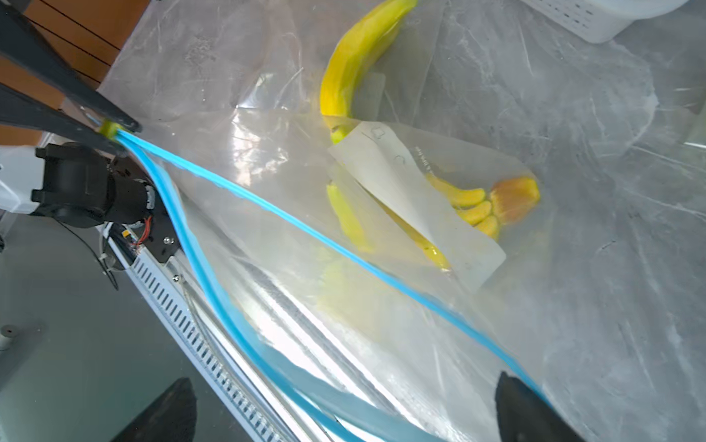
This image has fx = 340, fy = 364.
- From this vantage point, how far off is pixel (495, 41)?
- 0.383 m
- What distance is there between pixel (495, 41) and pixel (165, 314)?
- 0.539 m
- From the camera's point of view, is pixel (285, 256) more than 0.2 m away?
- yes
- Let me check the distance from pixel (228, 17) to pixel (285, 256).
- 0.370 m
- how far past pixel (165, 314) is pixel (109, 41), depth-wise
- 0.142 m
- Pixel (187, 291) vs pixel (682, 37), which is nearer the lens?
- pixel (682, 37)
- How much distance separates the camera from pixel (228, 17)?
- 0.523 m
